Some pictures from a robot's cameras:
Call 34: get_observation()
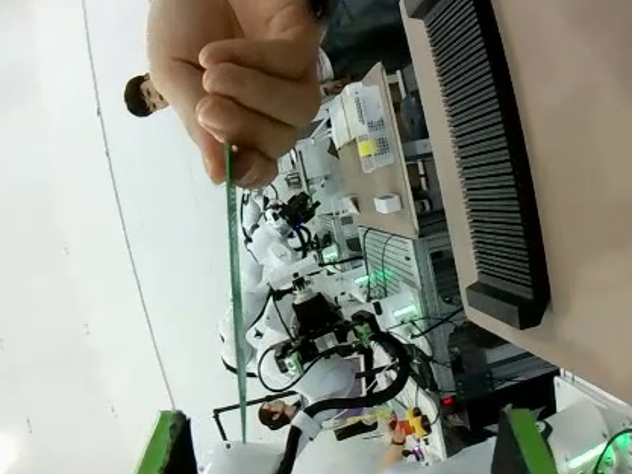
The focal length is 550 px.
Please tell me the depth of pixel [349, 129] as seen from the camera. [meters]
Looks like 2.27 m.

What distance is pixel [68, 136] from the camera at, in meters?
Depth: 5.03 m.

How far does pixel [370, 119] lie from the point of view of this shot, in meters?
I'd say 1.87 m.

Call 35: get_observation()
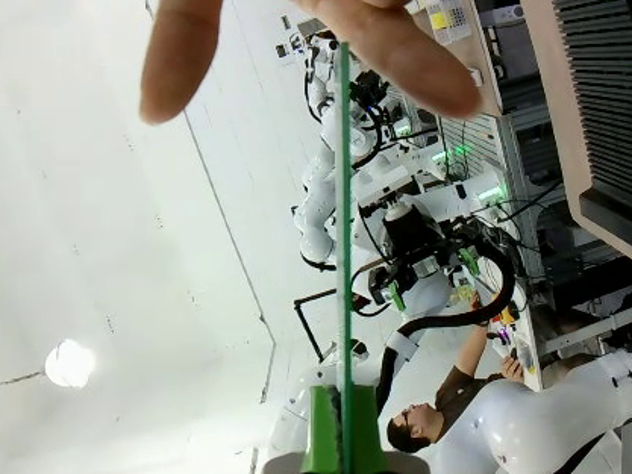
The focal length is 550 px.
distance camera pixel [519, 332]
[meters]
It's 2.02 m away.

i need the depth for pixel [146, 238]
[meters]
5.40 m, roughly.

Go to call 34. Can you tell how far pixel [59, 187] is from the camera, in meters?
Around 5.00 m.

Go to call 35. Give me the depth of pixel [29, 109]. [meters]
Roughly 4.76 m.

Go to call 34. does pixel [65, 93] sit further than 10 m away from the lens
No.

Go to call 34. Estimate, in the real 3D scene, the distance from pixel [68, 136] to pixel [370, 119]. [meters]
Looks like 4.17 m.

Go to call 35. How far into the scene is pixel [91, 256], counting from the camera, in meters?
5.29 m, roughly.

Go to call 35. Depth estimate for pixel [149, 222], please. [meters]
About 5.37 m.

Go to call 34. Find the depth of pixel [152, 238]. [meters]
Depth: 5.33 m.

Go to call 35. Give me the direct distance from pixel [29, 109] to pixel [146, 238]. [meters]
Approximately 1.79 m.

